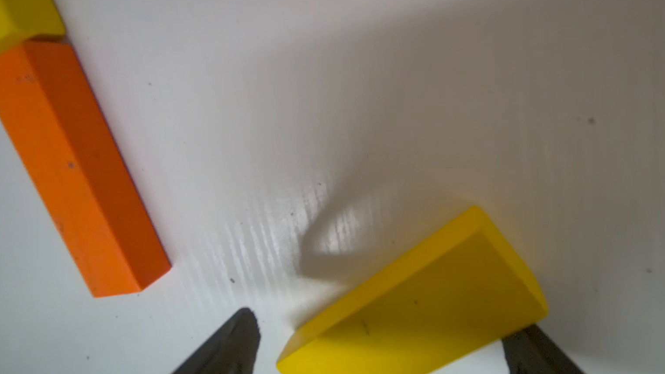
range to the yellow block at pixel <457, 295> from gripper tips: 0.029 meters
